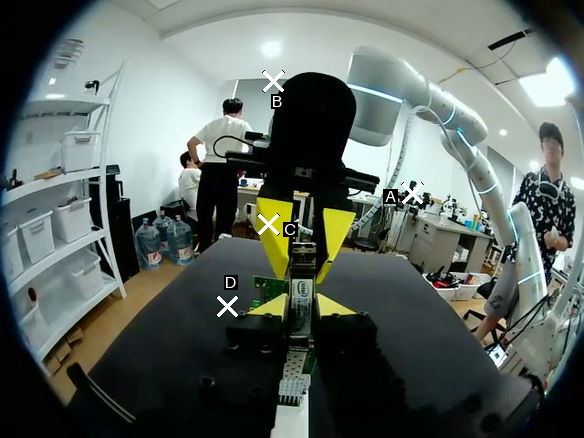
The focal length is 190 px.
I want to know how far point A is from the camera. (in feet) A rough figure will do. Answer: 7 ft.
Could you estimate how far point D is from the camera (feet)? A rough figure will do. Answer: 1 ft.
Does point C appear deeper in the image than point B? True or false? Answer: False.
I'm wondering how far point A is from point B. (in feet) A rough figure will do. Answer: 9 ft.
